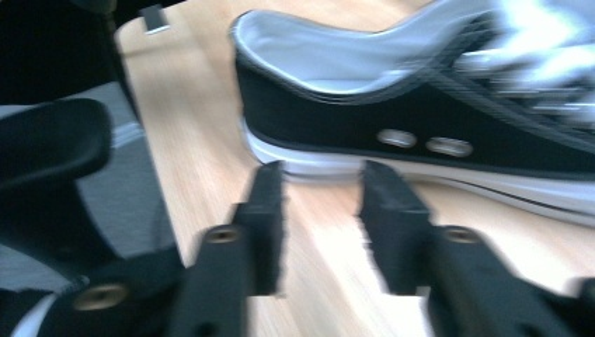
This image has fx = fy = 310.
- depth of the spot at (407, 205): 7.4 cm.
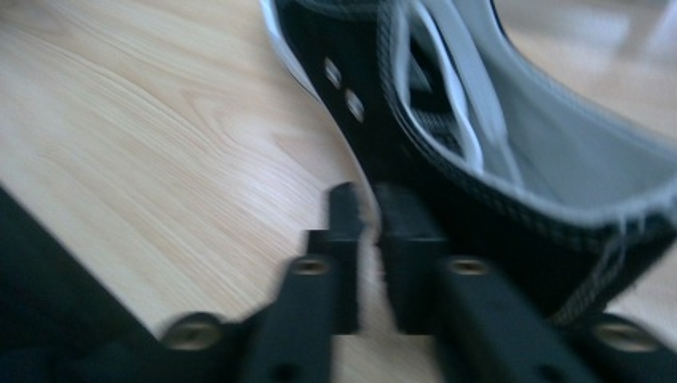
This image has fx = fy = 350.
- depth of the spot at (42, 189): 18.3 cm.
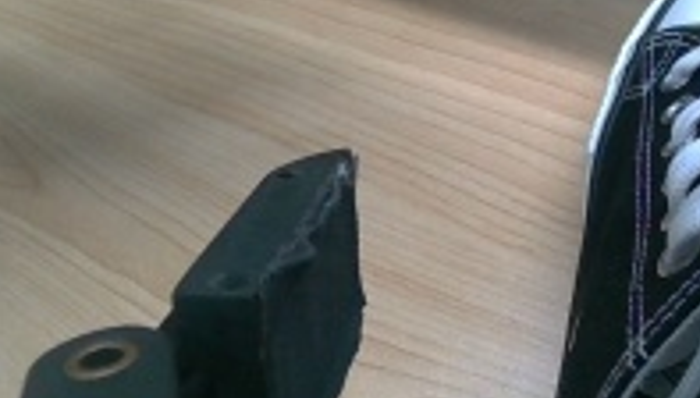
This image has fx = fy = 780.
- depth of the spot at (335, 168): 9.7 cm.
